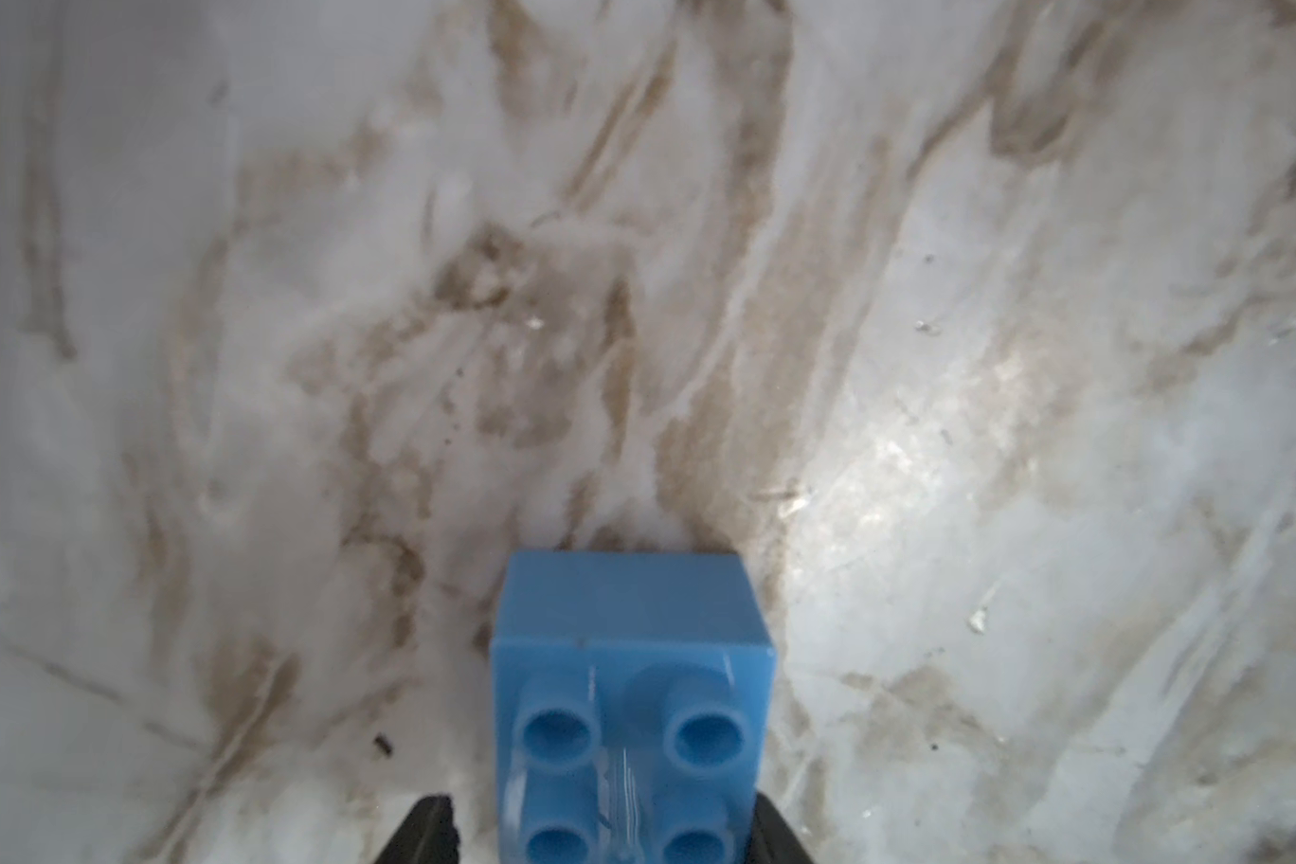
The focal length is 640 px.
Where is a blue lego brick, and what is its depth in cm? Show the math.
Pixel: (636, 657)
Endpoints: (496, 781), (756, 781)
Size in the image = 756 − 496 = 260 px
Real size ≈ 3.0 cm
Depth = focal length × real size ÷ size in the image = 640 × 3.0 ÷ 260 = 7.4 cm
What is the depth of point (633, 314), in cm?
7.5
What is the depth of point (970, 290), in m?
0.074
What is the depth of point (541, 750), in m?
0.070
